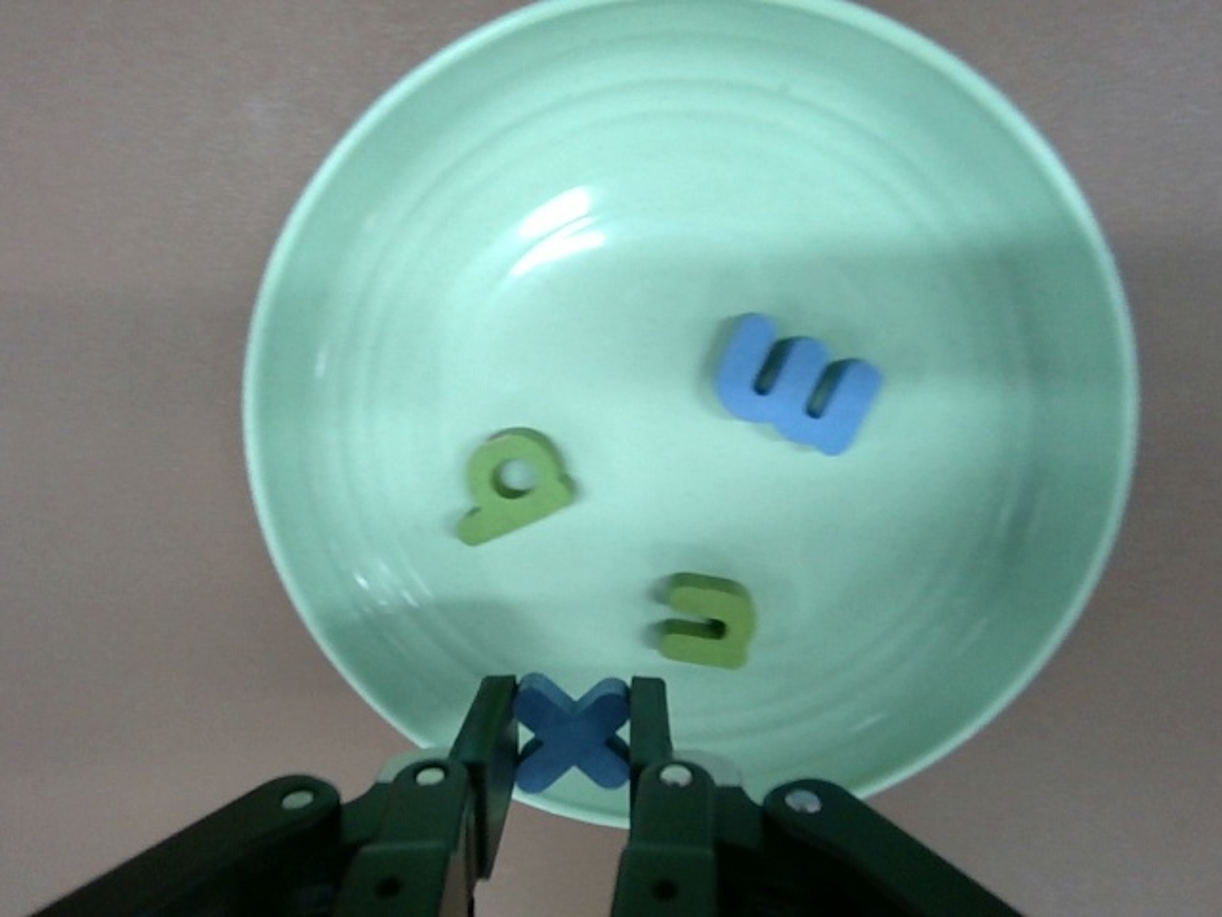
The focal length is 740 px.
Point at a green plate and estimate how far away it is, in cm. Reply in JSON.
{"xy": [346, 285], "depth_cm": 17.4}
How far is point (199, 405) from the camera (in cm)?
19.9
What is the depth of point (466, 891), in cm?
10.8
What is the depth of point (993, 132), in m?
0.143
